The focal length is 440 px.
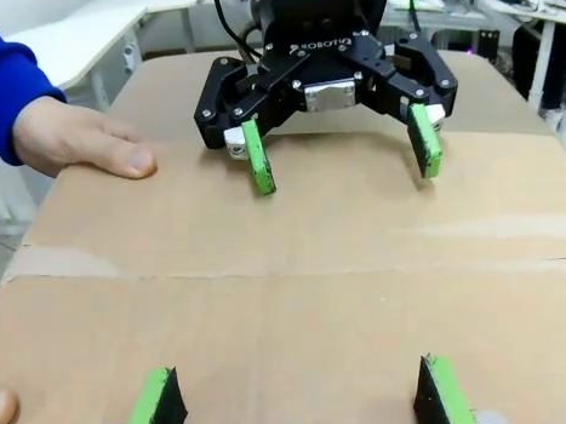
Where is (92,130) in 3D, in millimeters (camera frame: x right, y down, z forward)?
(-127, -56, 274)

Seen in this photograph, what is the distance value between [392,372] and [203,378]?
0.220ft

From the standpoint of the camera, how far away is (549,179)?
0.747 feet

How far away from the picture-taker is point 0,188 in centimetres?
163.0

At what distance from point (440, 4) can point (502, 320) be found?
1.62 metres

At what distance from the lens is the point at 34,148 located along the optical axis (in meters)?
0.27

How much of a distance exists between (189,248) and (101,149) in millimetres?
110

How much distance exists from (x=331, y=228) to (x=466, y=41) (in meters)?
1.82

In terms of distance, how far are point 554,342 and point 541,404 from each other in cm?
3.0

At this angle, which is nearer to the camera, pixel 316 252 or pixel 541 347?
pixel 541 347

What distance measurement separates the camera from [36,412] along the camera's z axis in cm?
13.3

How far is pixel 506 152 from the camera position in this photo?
25.1cm

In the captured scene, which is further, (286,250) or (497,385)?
(286,250)

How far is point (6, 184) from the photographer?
5.325ft

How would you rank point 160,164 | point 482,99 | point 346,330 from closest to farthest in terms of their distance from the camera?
point 346,330, point 160,164, point 482,99

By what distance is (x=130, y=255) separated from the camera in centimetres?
19.6

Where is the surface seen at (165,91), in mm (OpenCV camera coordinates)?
(-167, -175, 604)

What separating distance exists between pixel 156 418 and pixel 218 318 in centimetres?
6.2

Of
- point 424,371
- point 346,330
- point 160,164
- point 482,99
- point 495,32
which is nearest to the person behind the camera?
point 424,371

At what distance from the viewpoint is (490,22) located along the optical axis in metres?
1.44

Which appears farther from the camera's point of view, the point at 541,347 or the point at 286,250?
the point at 286,250

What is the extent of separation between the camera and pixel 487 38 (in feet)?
4.79

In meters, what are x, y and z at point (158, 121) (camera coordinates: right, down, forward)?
(-0.156, -0.115, 0.533)
